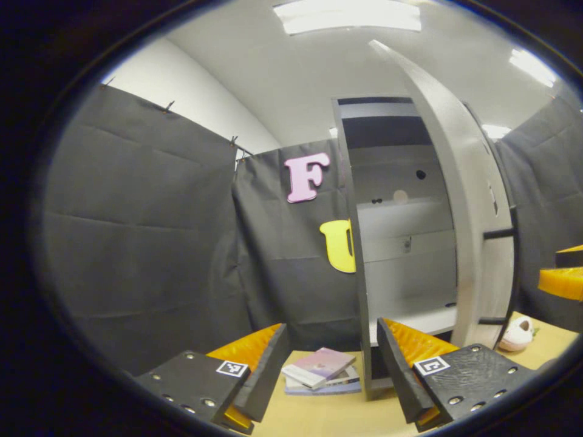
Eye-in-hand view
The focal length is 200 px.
Q1. Let me know the depth of the point at column 239, row 170.
A1. 1332 millimeters

Q2. Answer this for the image: the cabinet at column 405, row 243 closer to the camera than the point at column 402, row 91? Reply YES or NO.
A2. YES

Q3. What's nearer the camera in this picture, the point at column 245, row 215 or the point at column 194, row 313?
A3. the point at column 194, row 313

Q4. Depth to the point at column 282, row 230, please.
A4. 1124 millimeters

Q5. Would the point at column 325, row 172 be farther from the viewpoint than the point at column 297, row 320? Reply YES or NO.
A5. YES

Q6. Give an estimate of the distance between the point at column 325, row 172 and the cabinet at column 405, row 243.
A6. 747 millimeters

